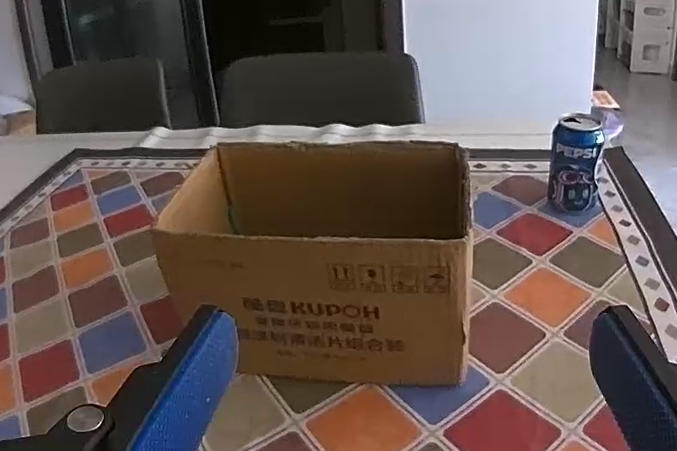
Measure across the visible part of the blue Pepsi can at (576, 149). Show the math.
True size ≈ 11.9 cm
Opposite edges: (569, 212), (581, 114)
Size in pixels = √((581 − 569)² + (212 − 114)²) = 99 px
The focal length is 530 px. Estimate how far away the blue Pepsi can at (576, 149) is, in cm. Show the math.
Depth = focal length × true size / size in pixels = 530 × 11.9 / 99 = 63.7 cm
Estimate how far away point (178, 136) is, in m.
0.90
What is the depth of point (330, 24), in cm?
185.9
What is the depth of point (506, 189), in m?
0.69
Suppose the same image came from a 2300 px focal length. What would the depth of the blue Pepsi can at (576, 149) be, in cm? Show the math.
Depth = focal length × true size / size in pixels = 2300 × 11.9 / 99 = 276.5 cm
